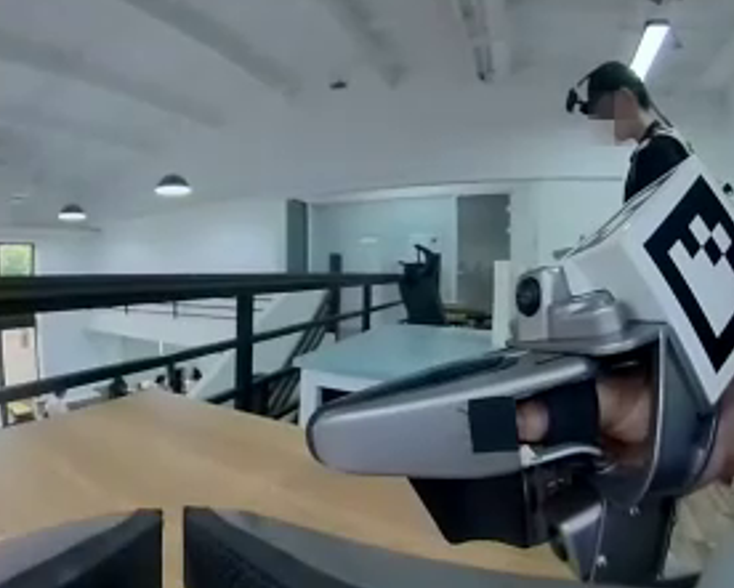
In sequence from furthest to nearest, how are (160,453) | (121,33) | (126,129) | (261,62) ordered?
(126,129)
(261,62)
(121,33)
(160,453)

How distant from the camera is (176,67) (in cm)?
451.7

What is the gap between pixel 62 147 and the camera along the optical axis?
529.5 centimetres

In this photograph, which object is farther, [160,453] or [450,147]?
[450,147]

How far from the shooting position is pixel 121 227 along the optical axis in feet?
22.56

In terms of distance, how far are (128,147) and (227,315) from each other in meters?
3.66

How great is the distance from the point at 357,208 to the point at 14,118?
19.067ft

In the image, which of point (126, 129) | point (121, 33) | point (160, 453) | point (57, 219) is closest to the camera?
point (160, 453)

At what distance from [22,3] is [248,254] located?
5.03 metres

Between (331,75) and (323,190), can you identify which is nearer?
(331,75)

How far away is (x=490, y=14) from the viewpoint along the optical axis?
384.0cm

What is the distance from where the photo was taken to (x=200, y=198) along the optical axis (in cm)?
680.2

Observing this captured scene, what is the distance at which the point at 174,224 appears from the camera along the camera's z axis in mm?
6866

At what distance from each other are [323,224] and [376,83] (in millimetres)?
2669

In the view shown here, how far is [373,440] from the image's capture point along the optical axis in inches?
6.11

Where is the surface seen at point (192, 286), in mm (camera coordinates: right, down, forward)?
(-478, -25, 1072)

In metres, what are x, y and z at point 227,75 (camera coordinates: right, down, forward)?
(-1.663, -3.033, 5.001)

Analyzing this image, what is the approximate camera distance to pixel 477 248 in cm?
736.0

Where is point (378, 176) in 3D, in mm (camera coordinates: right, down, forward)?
(232, -1717, 6225)

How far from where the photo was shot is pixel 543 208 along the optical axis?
6.33 meters

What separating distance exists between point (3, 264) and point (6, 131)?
2.74m

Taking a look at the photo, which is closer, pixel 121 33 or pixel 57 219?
pixel 121 33

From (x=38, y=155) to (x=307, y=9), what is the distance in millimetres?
5029
